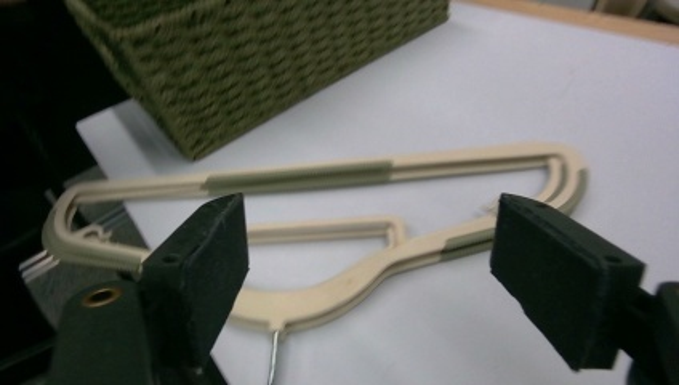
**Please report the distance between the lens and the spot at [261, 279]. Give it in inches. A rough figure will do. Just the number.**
9

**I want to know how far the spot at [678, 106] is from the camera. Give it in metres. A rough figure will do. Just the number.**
0.29

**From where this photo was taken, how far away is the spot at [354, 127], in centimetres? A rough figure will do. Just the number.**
33

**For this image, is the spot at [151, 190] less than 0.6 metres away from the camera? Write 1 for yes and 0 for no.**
1

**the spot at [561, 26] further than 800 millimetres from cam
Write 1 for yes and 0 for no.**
0

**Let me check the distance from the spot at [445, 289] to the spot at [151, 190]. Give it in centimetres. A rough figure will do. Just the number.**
26

